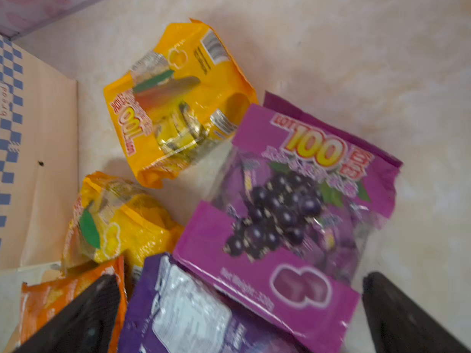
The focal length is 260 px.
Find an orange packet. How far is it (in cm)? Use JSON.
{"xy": [46, 297], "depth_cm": 24.7}
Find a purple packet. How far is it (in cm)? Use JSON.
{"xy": [302, 194], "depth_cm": 18.8}
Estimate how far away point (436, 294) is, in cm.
20.0
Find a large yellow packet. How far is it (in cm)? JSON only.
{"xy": [178, 104], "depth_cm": 26.3}
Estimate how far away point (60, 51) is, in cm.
49.2
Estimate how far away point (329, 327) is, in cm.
16.5
